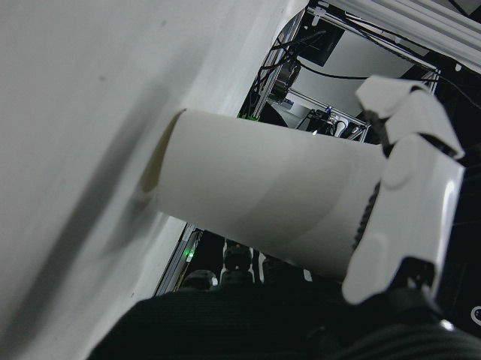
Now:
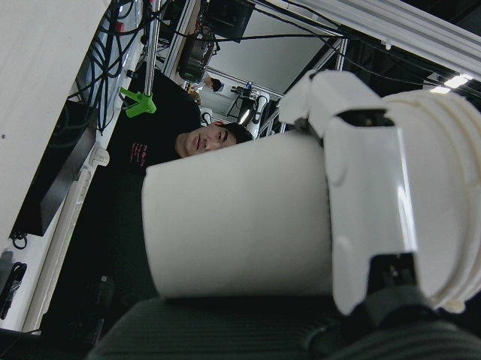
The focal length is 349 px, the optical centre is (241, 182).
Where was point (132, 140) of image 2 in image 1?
hidden
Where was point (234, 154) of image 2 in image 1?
moved
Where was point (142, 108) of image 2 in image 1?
hidden
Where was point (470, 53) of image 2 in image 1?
out of view
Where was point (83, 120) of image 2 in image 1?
hidden
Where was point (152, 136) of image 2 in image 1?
hidden
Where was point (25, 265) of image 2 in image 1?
hidden
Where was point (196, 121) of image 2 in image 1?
hidden
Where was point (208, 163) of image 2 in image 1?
moved
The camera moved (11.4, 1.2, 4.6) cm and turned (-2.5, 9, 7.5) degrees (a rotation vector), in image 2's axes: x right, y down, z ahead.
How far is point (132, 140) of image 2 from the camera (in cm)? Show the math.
In image 1: hidden, so can't triangulate
Depth ≈ 127.0 cm
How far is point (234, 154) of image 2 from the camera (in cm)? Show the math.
In image 1: it moved, so can't triangulate
Depth ≈ 12.3 cm
